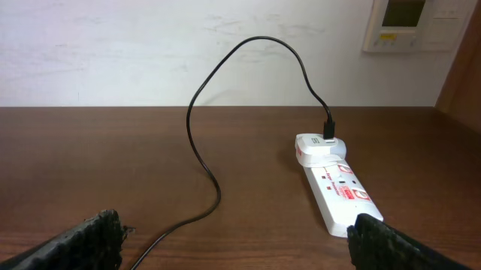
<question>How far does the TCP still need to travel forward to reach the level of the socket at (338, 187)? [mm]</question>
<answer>190 mm</answer>
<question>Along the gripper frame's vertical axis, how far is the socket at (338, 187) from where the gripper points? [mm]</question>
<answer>126 mm down</answer>
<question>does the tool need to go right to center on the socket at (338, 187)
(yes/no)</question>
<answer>Yes</answer>
